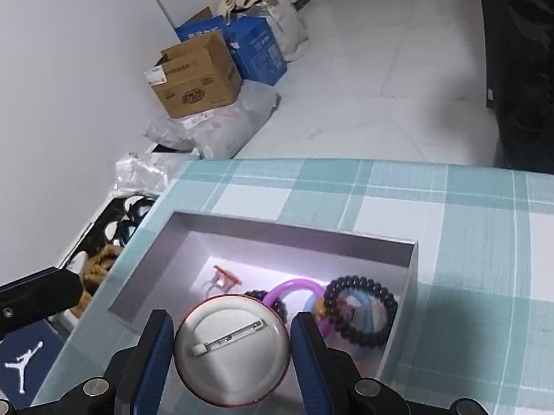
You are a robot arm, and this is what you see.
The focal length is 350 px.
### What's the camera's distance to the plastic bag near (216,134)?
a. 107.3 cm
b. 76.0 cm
a

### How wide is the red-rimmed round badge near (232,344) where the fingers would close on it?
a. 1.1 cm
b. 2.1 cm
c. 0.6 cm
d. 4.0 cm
d

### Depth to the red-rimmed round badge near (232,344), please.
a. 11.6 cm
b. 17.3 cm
a

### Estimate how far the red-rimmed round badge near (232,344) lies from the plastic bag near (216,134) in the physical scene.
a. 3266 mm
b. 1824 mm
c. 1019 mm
c

